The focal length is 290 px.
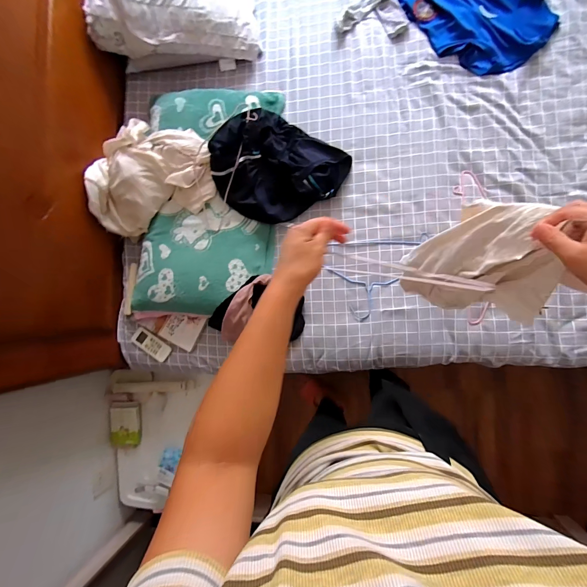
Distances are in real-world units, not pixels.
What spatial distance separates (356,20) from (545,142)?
67.8 centimetres

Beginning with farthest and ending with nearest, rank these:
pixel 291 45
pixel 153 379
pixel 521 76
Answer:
pixel 153 379 → pixel 291 45 → pixel 521 76

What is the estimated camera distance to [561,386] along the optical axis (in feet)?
4.061

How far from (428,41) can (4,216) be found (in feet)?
4.015

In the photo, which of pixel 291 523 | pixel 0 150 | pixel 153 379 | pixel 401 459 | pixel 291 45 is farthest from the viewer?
pixel 153 379

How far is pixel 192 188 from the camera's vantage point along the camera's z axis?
86.9 centimetres

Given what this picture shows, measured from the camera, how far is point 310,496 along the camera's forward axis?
0.260 m

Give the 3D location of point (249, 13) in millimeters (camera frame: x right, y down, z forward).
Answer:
(-137, -883, 905)

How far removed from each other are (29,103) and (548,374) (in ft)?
6.546

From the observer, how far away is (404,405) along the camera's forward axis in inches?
21.98

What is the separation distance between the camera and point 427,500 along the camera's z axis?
8.96 inches

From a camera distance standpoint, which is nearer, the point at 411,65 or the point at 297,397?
the point at 411,65

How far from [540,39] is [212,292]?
3.823 ft

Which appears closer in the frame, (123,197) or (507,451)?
(123,197)

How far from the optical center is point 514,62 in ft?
2.606

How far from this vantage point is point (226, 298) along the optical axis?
0.874 meters

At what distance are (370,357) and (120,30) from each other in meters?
1.207

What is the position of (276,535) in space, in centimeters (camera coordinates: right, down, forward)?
(-1.2, 18.6, 23.4)

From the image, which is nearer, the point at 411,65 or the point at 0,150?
the point at 0,150

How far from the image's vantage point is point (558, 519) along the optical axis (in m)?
1.107

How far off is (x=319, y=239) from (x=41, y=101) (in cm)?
86.6

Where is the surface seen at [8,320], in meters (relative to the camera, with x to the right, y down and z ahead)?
(-0.679, 0.061, 0.743)

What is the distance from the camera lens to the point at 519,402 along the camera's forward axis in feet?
4.060
